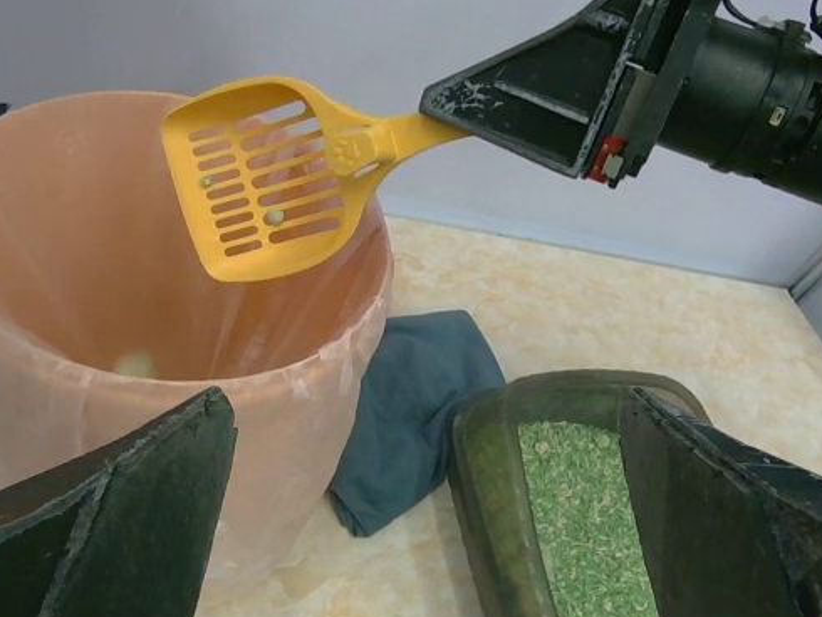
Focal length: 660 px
Operator: In this image, is the scoop narrower than 4 cm?
Robot: no
Operator: Order the scoop and the blue cloth by distance to the camera: which is closest?
Robot: the scoop
Operator: Measure the scoop at <277, 166> to the blue cloth at <435, 361>, straight line.
Robot: 31.4 cm
Operator: How far away does the bucket sit from the point where this was shot?
Robot: 38.8 cm
